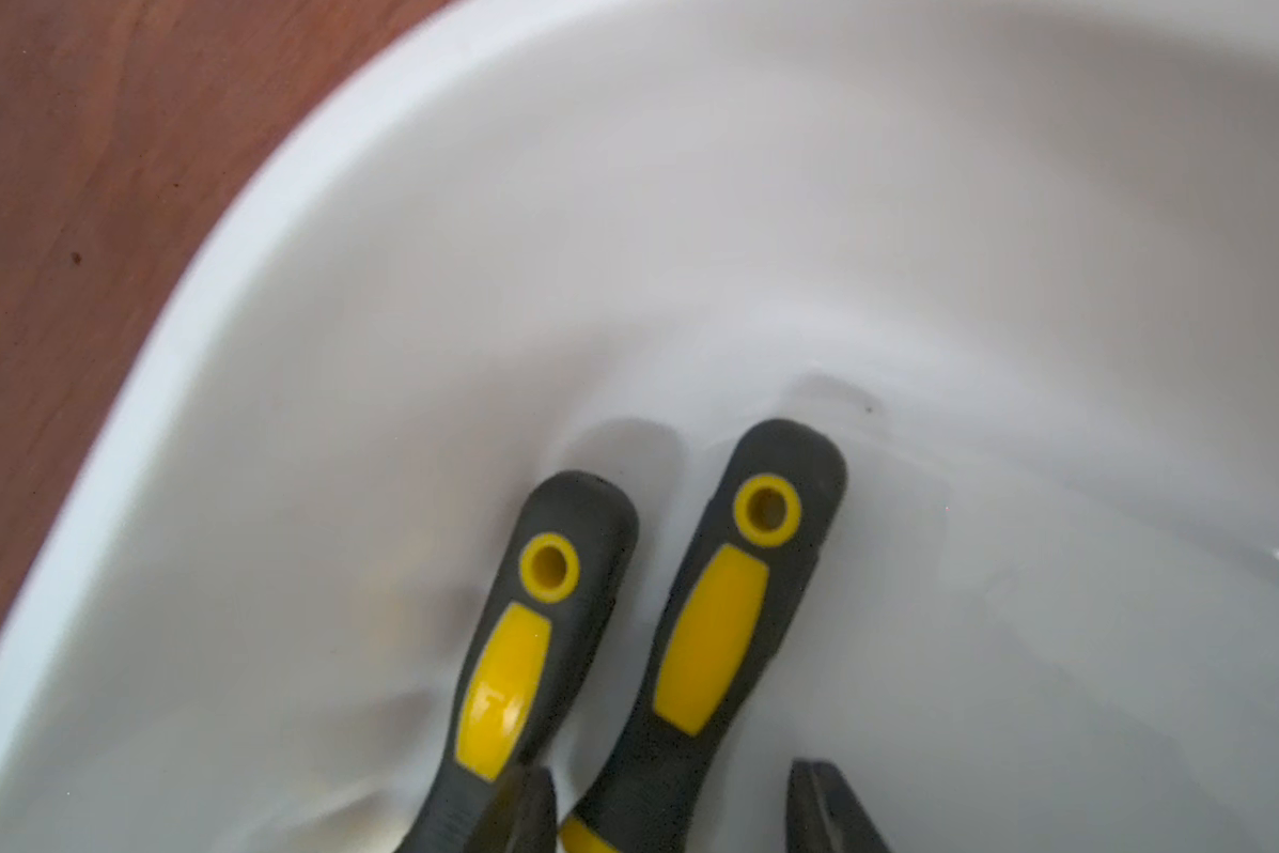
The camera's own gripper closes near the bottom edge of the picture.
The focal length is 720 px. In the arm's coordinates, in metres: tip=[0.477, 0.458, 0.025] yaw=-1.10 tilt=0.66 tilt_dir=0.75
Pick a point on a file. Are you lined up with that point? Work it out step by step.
File: pixel (707, 651)
Going straight down, the gripper lands at: (692, 819)
Gap right in the picture ≈ 0.004 m
Gap up in the picture ≈ 0.021 m
Picture right, in the arm's axes = (cos(yaw), sin(yaw)) = (cos(-1.10), sin(-1.10)) = (0.454, -0.891)
Picture up, in the arm's axes = (-sin(yaw), cos(yaw)) = (0.891, 0.454)
Move = gap right * picture right + gap up * picture up = 0.004 * (0.454, -0.891) + 0.021 * (0.891, 0.454) = (0.021, 0.006) m
Goal = tip + move = (0.477, 0.458) + (0.021, 0.006) = (0.498, 0.464) m
Distance to move = sqrt(0.021^2 + 0.006^2) = 0.022 m
Lined up (within 0.02 m)? 0.022 >= 0.02, so no
